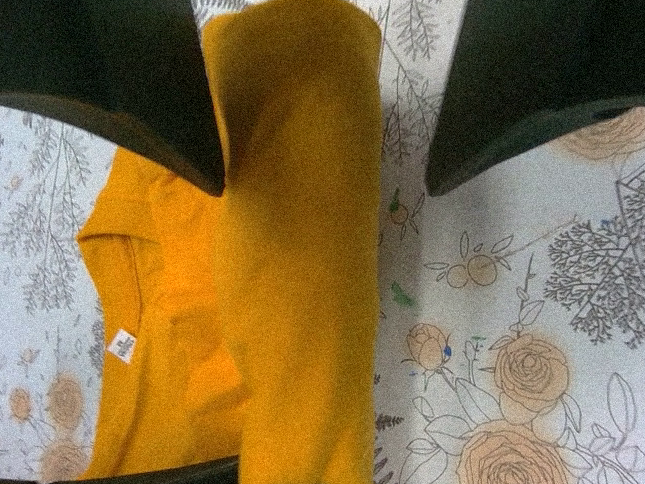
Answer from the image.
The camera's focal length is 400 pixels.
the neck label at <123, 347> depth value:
0.213 m
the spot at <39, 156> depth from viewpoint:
0.266 m
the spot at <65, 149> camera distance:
0.258 m
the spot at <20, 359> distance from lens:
0.253 m
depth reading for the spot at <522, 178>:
0.163 m
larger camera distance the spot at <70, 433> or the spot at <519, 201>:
the spot at <70, 433>
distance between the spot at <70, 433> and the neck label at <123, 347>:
0.072 m
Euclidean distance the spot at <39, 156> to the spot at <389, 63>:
0.236 m
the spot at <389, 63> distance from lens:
0.188 m
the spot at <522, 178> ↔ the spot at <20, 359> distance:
0.304 m
